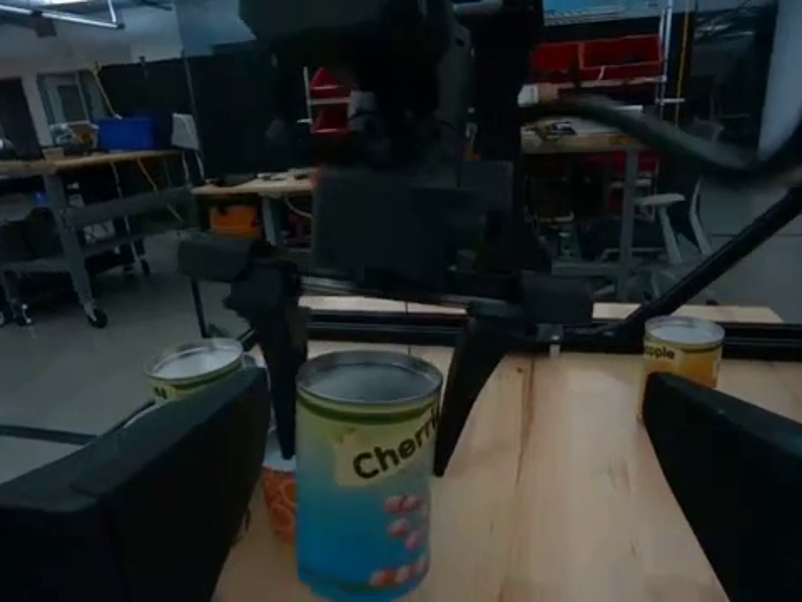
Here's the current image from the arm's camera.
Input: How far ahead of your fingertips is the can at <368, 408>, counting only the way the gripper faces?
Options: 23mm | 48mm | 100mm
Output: 100mm
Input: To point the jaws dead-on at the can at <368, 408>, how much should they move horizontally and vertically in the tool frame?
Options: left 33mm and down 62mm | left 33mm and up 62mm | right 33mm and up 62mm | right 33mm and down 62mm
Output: left 33mm and down 62mm
